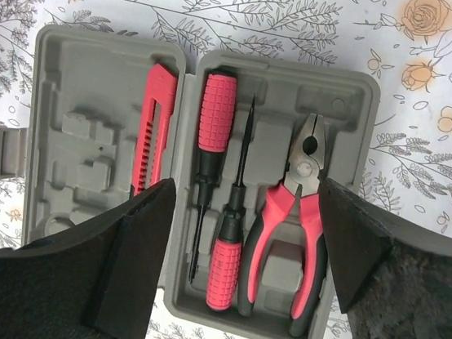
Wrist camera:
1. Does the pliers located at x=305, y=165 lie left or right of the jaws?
Right!
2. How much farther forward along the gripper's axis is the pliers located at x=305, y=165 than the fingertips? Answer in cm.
The pliers located at x=305, y=165: 4.7 cm.
